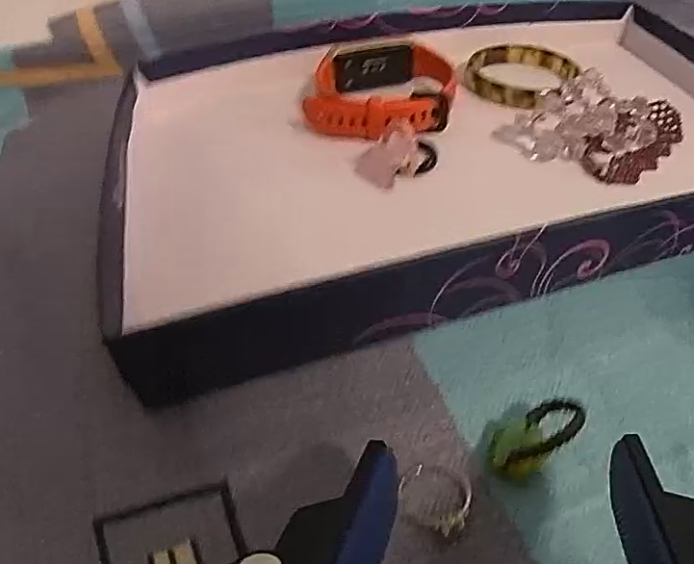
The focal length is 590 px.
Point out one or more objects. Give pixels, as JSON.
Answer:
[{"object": "black band", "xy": [532, 440]}, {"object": "silver ring", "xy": [443, 502]}]

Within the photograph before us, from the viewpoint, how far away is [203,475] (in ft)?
0.486

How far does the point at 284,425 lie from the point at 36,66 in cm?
29.7

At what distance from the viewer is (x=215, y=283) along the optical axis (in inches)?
7.75

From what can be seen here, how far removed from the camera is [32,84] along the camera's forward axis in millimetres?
324

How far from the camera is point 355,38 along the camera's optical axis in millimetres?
293

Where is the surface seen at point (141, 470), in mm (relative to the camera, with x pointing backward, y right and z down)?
(-150, -59, 49)

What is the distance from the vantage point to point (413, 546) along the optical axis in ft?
0.424

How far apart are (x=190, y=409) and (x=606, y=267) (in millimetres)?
138

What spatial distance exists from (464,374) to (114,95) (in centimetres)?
26.7

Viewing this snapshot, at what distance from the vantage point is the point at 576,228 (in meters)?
0.161

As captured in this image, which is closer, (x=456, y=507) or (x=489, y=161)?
(x=456, y=507)

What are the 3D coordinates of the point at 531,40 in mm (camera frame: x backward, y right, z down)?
(-310, 100, -141)

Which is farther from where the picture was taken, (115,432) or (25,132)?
(25,132)

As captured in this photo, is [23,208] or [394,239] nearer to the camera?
[394,239]

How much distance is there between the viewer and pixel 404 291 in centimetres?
16.1

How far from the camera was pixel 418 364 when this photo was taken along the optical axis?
168 mm

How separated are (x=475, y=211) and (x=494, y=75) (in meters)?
0.120
